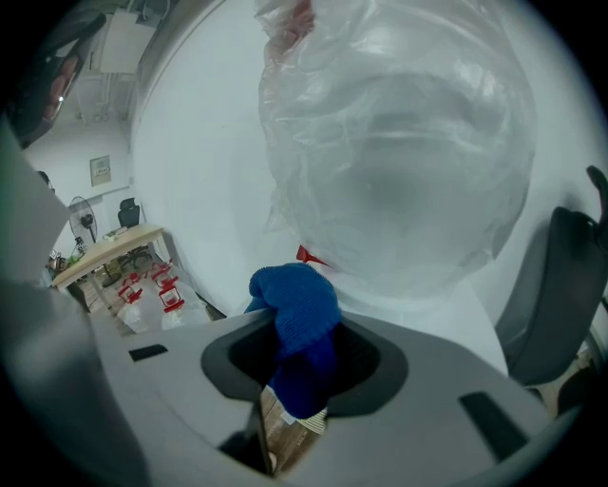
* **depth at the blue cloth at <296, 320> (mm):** 77
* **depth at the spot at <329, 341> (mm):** 79
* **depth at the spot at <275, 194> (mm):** 359
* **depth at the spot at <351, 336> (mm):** 72
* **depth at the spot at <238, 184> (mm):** 422
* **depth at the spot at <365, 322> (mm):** 78
